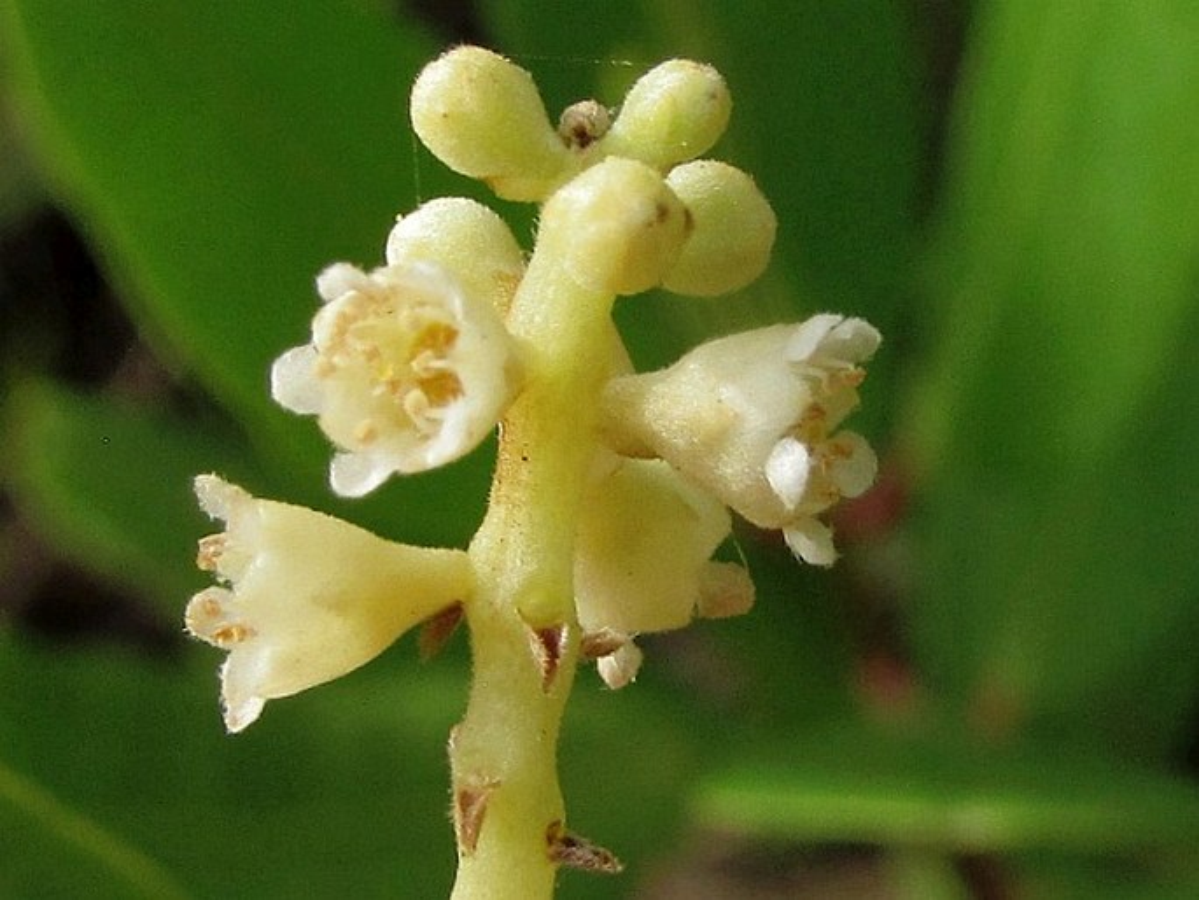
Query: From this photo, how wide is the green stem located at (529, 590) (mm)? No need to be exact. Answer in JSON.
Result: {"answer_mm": 2}
